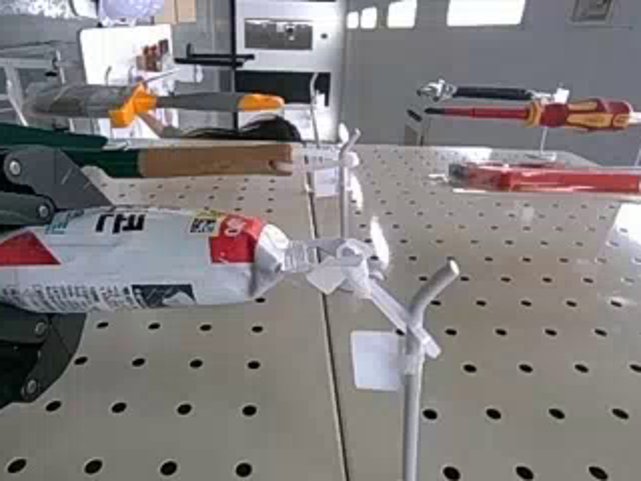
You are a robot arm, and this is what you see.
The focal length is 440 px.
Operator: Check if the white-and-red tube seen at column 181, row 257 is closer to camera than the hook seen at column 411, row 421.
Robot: yep
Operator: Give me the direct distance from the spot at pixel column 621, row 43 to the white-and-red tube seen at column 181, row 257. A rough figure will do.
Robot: roughly 2.20 meters
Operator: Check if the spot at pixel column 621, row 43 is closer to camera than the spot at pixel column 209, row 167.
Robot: nope
